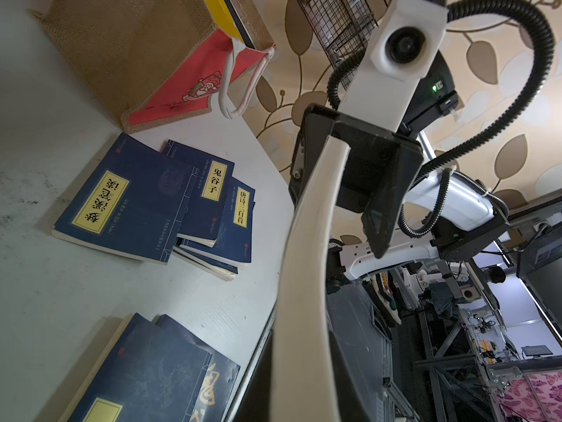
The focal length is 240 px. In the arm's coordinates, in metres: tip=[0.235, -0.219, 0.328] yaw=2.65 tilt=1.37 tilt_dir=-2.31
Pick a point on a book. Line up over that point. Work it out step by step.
Book: pixel (122, 217)
Spot straight below the gripper: (78, 411)
Error right in the picture ≈ -0.060 m (as if seen from straight overhead; perspective puts the point's pixel right of the landing spot)
Error up in the picture ≈ 0.193 m
Picture right, in the arm's axes = (cos(yaw), sin(yaw)) = (cos(2.65), sin(2.65)) = (-0.882, 0.472)
Picture up, in the arm's axes = (-sin(yaw), cos(yaw)) = (-0.472, -0.882)
Move = error right · picture right + error up · picture up = -0.060 · (-0.882, 0.472) + 0.193 · (-0.472, -0.882) = (-0.038, -0.199) m
Goal = tip + move = (0.235, -0.219) + (-0.038, -0.199) = (0.197, -0.418) m
Length of the move = √((-0.038)² + (-0.199)²) = 0.203 m
Lined up before the move (within 0.02 m)? 0.203 ≥ 0.02, so no
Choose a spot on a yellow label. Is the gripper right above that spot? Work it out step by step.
Yellow label: pixel (91, 218)
Spot straight below the gripper: (78, 411)
Error right in the picture ≈ -0.086 m (as if seen from straight overhead; perspective puts the point's pixel right of the landing spot)
Error up in the picture ≈ 0.175 m
Picture right, in the arm's axes = (cos(yaw), sin(yaw)) = (cos(2.65), sin(2.65)) = (-0.882, 0.472)
Picture up, in the arm's axes = (-sin(yaw), cos(yaw)) = (-0.472, -0.882)
Move = error right · picture right + error up · picture up = -0.086 · (-0.882, 0.472) + 0.175 · (-0.472, -0.882) = (-0.007, -0.195) m
Goal = tip + move = (0.235, -0.219) + (-0.007, -0.195) = (0.228, -0.414) m
Length of the move = √((-0.007)² + (-0.195)²) = 0.195 m
Lined up (within 0.02 m)? 0.195 ≥ 0.02, so no
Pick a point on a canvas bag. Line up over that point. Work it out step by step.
Canvas bag: pixel (152, 55)
Spot straight below the gripper: (78, 411)
Error right in the picture ≈ -0.151 m (as if seen from straight overhead; perspective puts the point's pixel right of the landing spot)
Error up in the picture ≈ 0.360 m
Picture right, in the arm's axes = (cos(yaw), sin(yaw)) = (cos(2.65), sin(2.65)) = (-0.882, 0.472)
Picture up, in the arm's axes = (-sin(yaw), cos(yaw)) = (-0.472, -0.882)
Move = error right · picture right + error up · picture up = -0.151 · (-0.882, 0.472) + 0.360 · (-0.472, -0.882) = (-0.037, -0.389) m
Goal = tip + move = (0.235, -0.219) + (-0.037, -0.389) = (0.198, -0.608) m
Length of the move = √((-0.037)² + (-0.389)²) = 0.391 m
Lined up before the move (within 0.02 m)? 0.391 ≥ 0.02, so no
